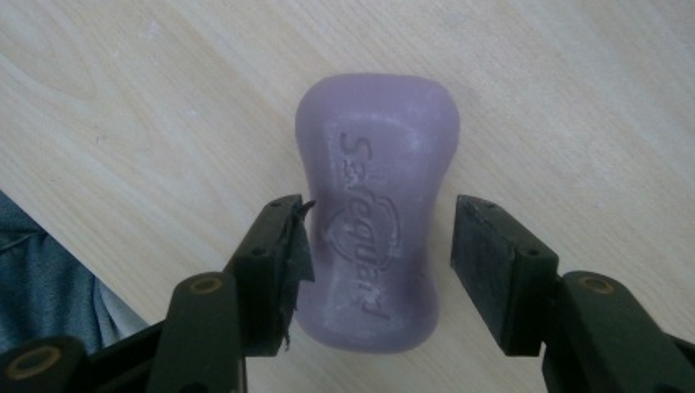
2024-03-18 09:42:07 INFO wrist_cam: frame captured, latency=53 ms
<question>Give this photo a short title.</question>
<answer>Soap bar on a wooden surface</answer>
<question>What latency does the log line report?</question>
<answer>53 ms</answer>
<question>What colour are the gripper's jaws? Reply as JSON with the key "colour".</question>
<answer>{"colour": "black"}</answer>
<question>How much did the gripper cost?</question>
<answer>The photo doesn't show what the gripper cost, so I can't tell.</answer>
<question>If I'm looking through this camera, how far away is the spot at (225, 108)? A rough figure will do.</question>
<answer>Maybe 0.13 meters.</answer>
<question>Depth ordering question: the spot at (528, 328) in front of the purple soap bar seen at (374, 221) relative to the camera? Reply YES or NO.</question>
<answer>YES</answer>
